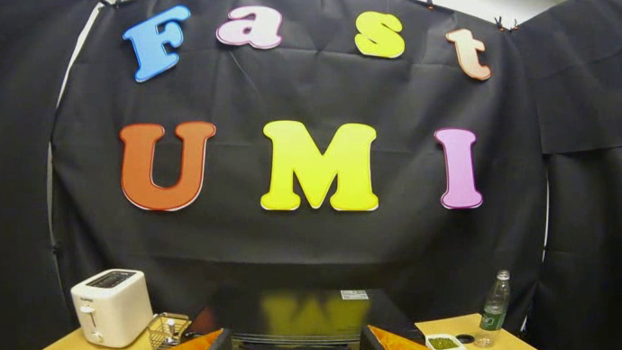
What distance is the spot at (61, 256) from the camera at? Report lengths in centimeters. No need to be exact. 66 cm
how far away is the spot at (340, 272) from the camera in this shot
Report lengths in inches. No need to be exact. 30 in
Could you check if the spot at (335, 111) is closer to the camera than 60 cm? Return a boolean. False
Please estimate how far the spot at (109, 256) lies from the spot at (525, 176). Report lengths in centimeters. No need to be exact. 145 cm
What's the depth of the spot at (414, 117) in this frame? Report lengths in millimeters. 873 mm
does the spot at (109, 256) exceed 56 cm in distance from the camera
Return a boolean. True
